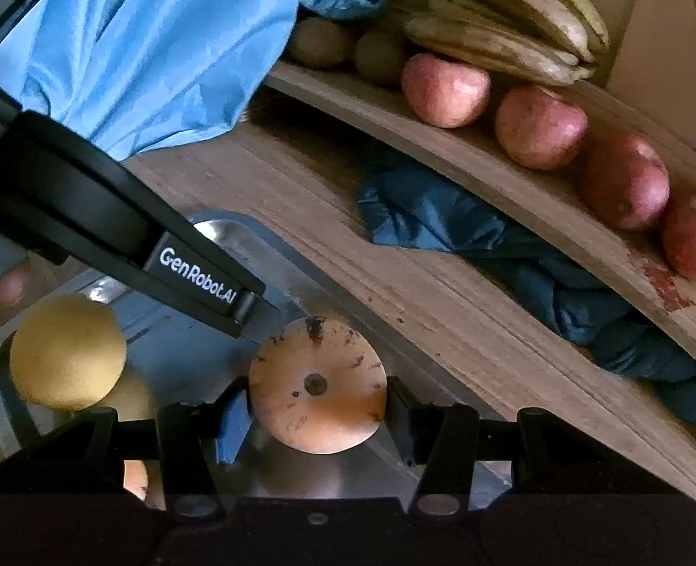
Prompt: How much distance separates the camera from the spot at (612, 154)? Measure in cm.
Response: 21.9 cm

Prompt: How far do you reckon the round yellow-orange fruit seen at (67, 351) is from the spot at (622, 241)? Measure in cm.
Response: 32.4 cm

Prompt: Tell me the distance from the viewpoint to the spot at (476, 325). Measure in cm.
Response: 25.6 cm

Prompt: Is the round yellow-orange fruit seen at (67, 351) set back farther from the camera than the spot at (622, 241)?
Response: no

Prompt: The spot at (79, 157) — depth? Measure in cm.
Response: 6.7 cm

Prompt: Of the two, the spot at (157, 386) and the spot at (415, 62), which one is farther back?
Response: the spot at (415, 62)

